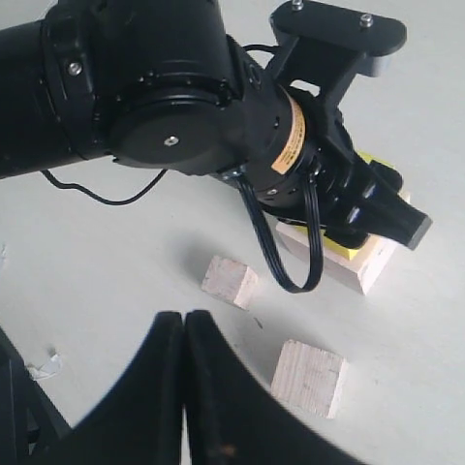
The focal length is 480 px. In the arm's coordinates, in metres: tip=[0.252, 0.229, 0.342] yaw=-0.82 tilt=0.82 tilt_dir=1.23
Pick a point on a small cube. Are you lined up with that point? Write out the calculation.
Small cube: pixel (309, 377)
Where the gripper would land if lowered vertically: (346, 379)
Error right in the picture ≈ -0.027 m
Error up in the picture ≈ 0.002 m
Picture right, in the arm's axes = (cos(yaw), sin(yaw)) = (cos(-0.82), sin(-0.82)) = (0.682, -0.731)
Picture up, in the arm's axes = (-sin(yaw), cos(yaw)) = (0.731, 0.682)
Move = error right · picture right + error up · picture up = -0.027 · (0.682, -0.731) + 0.002 · (0.731, 0.682) = (-0.017, 0.021) m
New position = tip + move = (0.252, 0.229) + (-0.017, 0.021) = (0.235, 0.250) m
Length of the move = √((-0.017)² + 0.021²) = 0.027 m
Lined up (within 0.02 m)? 0.027 ≥ 0.02, so no
